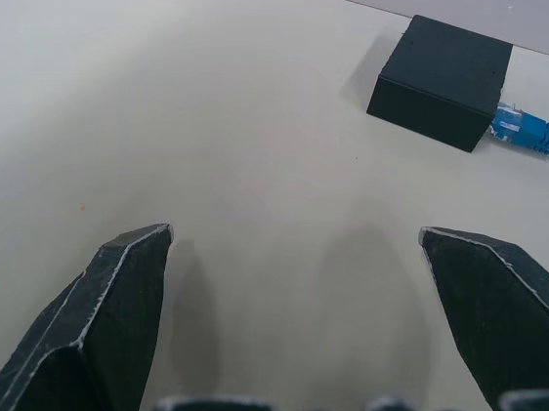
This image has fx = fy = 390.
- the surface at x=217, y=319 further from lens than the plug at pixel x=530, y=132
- no
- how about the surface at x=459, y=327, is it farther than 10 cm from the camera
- no
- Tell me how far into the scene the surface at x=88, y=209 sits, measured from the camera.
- about 11.5 cm
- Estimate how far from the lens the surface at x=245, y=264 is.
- about 10.9 cm
